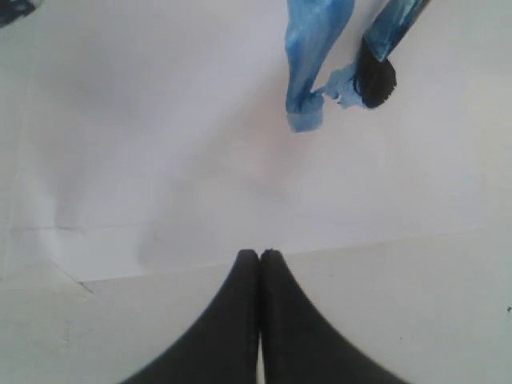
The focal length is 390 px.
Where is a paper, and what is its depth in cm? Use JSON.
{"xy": [164, 163], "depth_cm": 14.4}
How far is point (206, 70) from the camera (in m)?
0.156
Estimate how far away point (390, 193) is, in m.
0.181
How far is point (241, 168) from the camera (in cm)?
15.5
